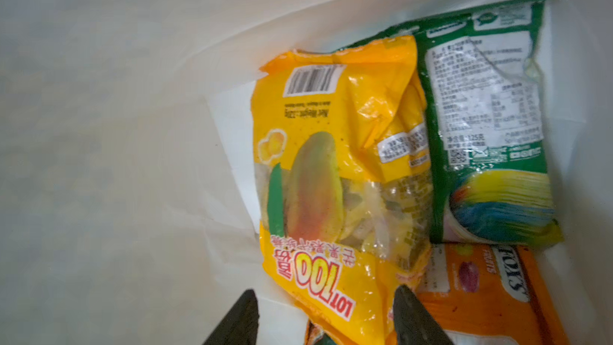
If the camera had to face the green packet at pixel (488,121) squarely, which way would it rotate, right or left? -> Right.
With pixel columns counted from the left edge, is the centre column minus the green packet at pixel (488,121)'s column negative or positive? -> Negative.
